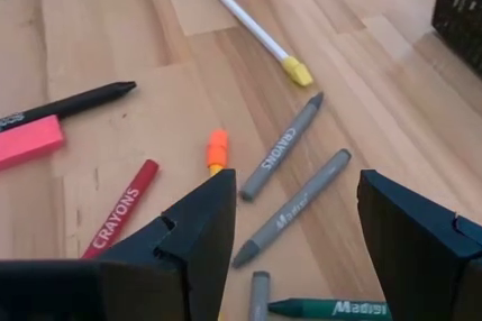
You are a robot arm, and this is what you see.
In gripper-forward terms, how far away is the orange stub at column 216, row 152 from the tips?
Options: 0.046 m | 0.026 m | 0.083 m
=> 0.083 m
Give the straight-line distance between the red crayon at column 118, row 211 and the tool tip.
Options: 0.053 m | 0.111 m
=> 0.111 m
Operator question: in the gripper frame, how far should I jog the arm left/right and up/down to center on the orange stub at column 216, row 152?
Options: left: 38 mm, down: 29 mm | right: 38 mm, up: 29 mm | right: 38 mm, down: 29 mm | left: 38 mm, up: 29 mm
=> left: 38 mm, down: 29 mm
